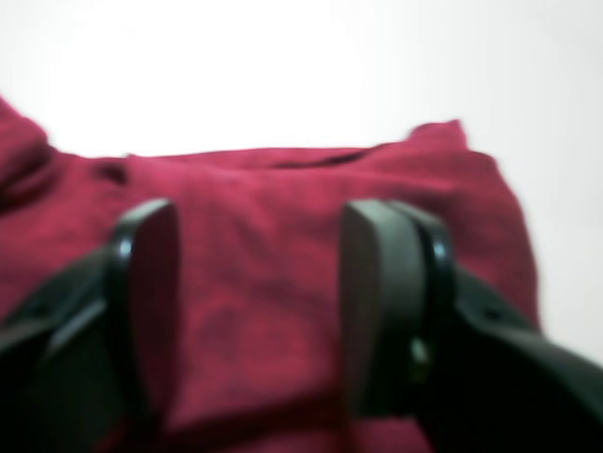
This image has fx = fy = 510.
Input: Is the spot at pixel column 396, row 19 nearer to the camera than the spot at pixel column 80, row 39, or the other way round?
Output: The spot at pixel column 80, row 39 and the spot at pixel column 396, row 19 differ in depth, and the closer of them is the spot at pixel column 80, row 39.
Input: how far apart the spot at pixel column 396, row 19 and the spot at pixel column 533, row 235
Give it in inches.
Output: distance from the spot at pixel column 396, row 19 to the spot at pixel column 533, row 235 is roughly 4.8 inches
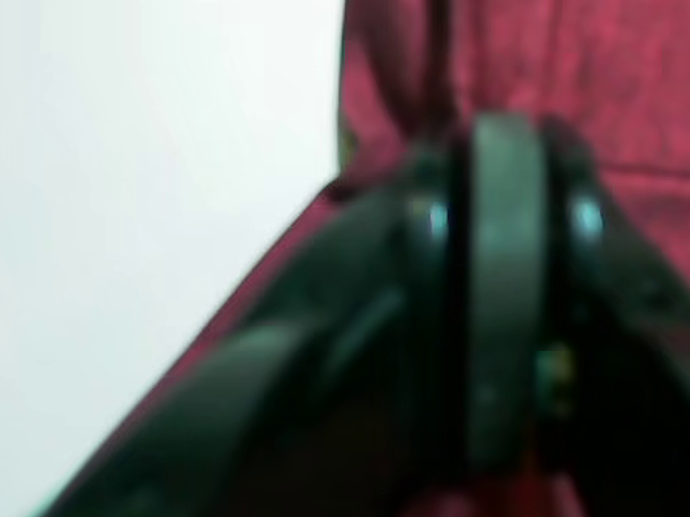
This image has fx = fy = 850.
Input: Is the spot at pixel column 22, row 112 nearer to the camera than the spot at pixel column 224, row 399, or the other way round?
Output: The spot at pixel column 224, row 399 and the spot at pixel column 22, row 112 differ in depth, and the closer of them is the spot at pixel column 224, row 399.
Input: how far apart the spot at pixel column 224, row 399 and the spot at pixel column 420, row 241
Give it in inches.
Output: distance from the spot at pixel column 224, row 399 to the spot at pixel column 420, row 241 is roughly 1.3 inches
